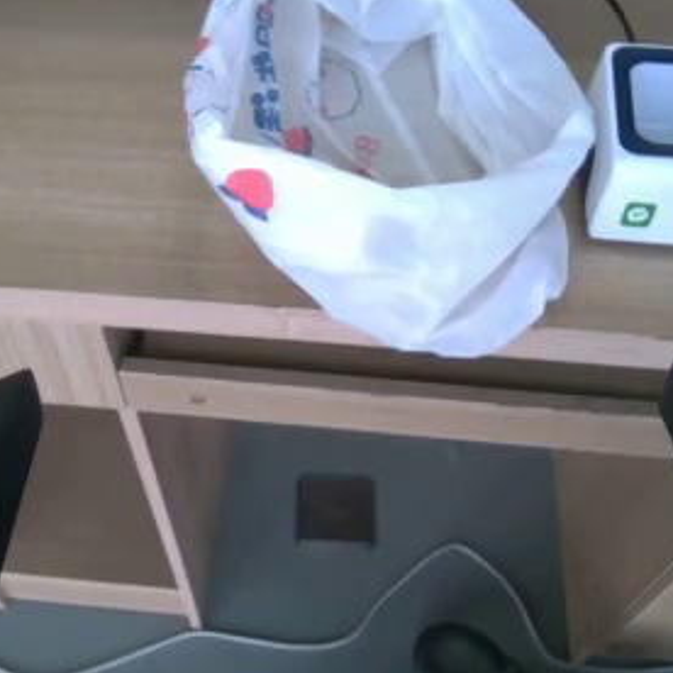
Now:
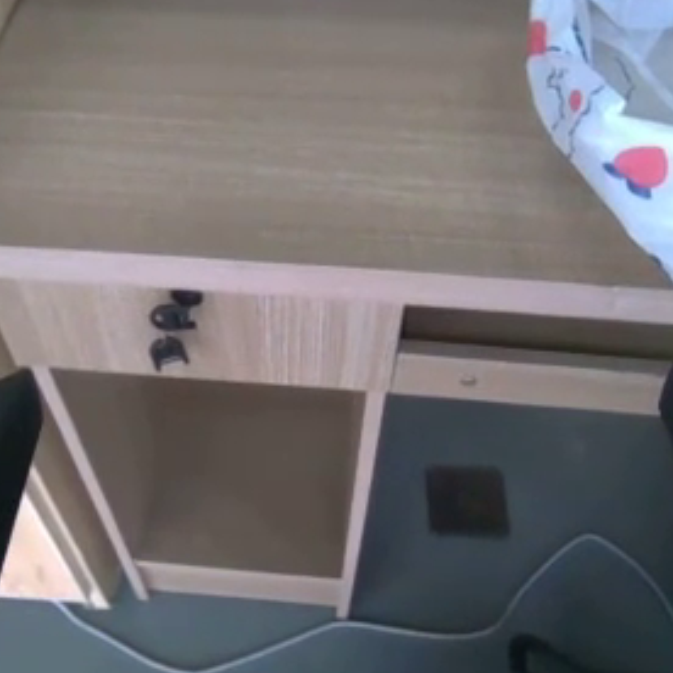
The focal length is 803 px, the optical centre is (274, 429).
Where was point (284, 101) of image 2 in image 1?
[5, 117]
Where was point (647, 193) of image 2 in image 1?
[264, 216]
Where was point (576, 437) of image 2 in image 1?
[450, 446]
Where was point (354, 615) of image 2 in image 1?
[208, 625]
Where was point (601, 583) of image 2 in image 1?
[458, 594]
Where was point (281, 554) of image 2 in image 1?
[123, 564]
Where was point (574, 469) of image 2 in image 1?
[444, 478]
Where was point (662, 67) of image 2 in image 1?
[397, 79]
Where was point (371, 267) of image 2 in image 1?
[41, 287]
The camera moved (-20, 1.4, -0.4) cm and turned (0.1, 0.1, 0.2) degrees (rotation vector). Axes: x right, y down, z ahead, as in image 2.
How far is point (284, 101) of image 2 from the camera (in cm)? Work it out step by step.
In image 1: (5, 117)
Lens distortion: small
Without the rotation = (5, 117) rotated by (-0.1, -0.1, -0.2) degrees = (3, 119)
Parallax in x = 3 - 284 = -281 px
Pixels from centre = 3 - 274 = -271 px
Depth = (focal length * move right - pixels from centre * move ahead) / parallax = (803 * (-20) - (-271) * (-0.4)) / (-281) = (-16060 - 108.4) / (-281) = -16168.4 / (-281) = 57.5 cm
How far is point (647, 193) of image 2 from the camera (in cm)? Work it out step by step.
In image 1: (264, 216)
Lens distortion: small
Without the rotation = (264, 216) rotated by (-0.1, -0.1, -0.2) degrees = (262, 218)
Parallax in x = 262 - 647 = -385 px
Pixels from centre = 262 - 274 = -12 px
Depth = (focal length * move right - pixels from centre * move ahead) / parallax = (803 * (-20) - (-12) * (-0.4)) / (-385) = (-16060 - 4.8) / (-385) = -16064.8 / (-385) = 41.7 cm
